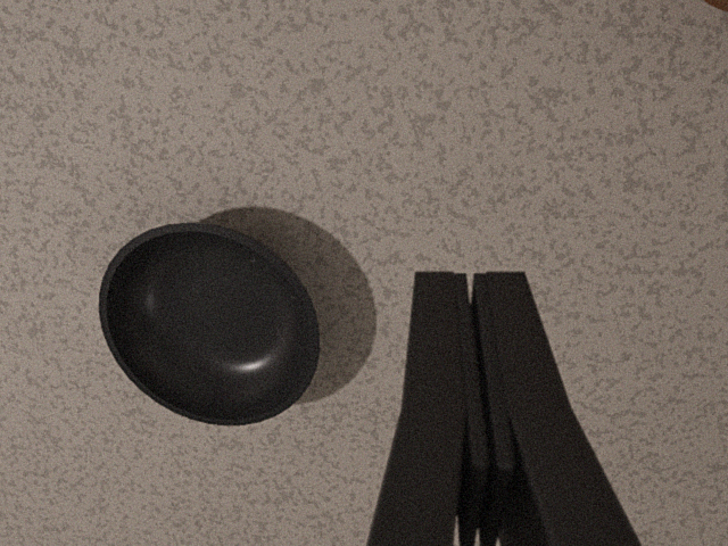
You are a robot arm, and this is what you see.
Query: For this image, determine the depth of point (137, 132). Measure in centimetres. Leave out the unit.
Result: 21.7
Query: left or right of the jaws: the bowl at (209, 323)
Result: left
Query: Say whether point (80, 135) is less than 24 centimetres from the pincer tips. (yes/no)
Result: yes
Query: Given the gripper's current pointing direction, how far ahead of the fingertips is the bowl (centimetres)? Leave out the unit.
Result: 9.8
Query: With respect to the gripper, is point (137, 132) located on the left or on the right?
Result: left
Query: If we only count the gripper's forward direction, how far is point (166, 156) from the fingertips (centimetres)? Leave out the unit.
Result: 12.5
